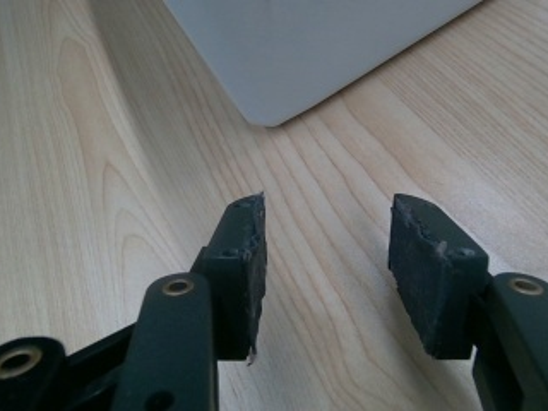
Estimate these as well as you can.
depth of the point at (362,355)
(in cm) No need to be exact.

about 12 cm

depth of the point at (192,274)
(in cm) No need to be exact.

about 7 cm

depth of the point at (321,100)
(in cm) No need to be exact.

about 16 cm

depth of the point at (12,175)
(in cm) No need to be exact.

about 22 cm

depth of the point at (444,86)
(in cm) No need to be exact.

about 15 cm

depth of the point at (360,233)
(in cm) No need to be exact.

about 13 cm

